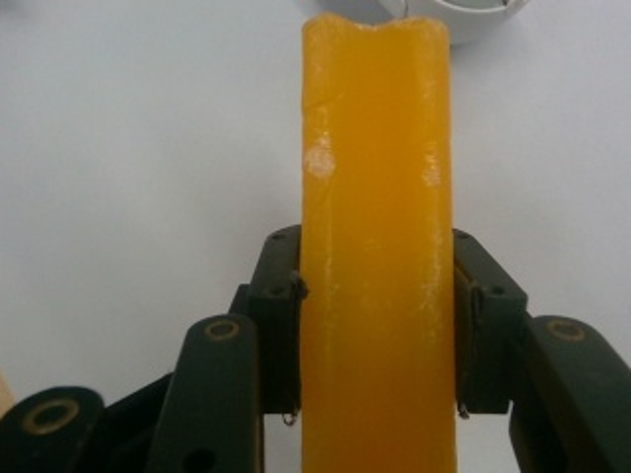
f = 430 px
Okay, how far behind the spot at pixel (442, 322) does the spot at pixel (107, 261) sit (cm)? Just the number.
13.3
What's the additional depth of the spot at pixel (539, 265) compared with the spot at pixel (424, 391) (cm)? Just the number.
13.0
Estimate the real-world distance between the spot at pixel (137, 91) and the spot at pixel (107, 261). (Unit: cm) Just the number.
9.2
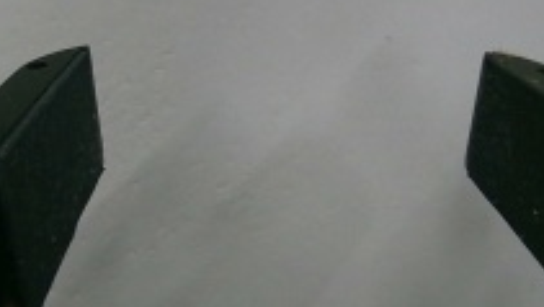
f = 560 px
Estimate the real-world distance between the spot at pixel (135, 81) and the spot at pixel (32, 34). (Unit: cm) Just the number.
3.0
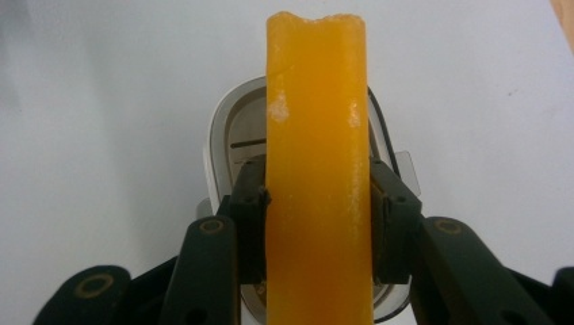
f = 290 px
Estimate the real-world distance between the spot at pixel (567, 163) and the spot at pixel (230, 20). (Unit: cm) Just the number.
24.0
